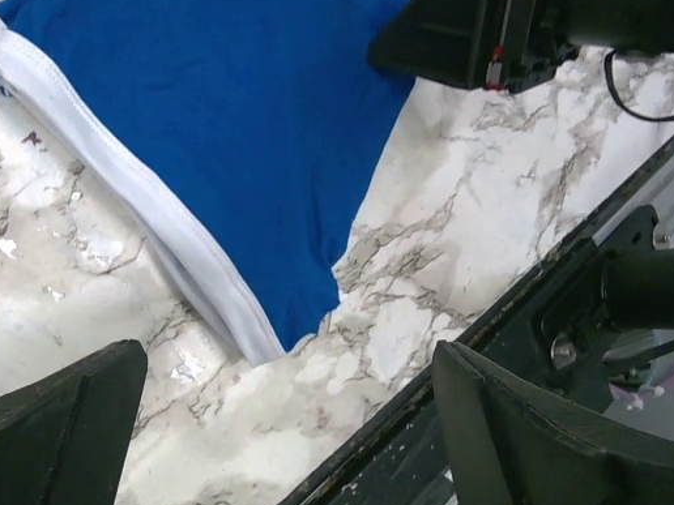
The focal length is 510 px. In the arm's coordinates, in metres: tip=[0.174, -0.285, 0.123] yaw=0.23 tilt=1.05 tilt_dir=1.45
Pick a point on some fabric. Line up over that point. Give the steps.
Fabric: pixel (220, 94)
Where the gripper would land: (175, 345)
Gap right in the image ≈ 0.015 m
Gap up in the image ≈ 0.123 m
Image right, in the arm's axes = (cos(yaw), sin(yaw)) = (cos(0.23), sin(0.23)) = (0.974, 0.228)
Image up, in the arm's axes = (-sin(yaw), cos(yaw)) = (-0.228, 0.974)
Move = gap right × image right + gap up × image up = 0.015 × (0.974, 0.228) + 0.123 × (-0.228, 0.974) = (-0.013, 0.123) m
New position = tip + move = (0.174, -0.285) + (-0.013, 0.123) = (0.161, -0.162) m
Distance to move = √((-0.013)² + 0.123²) = 0.124 m
Lined up before moving (within 0.02 m)? 0.124 ≥ 0.02, so no
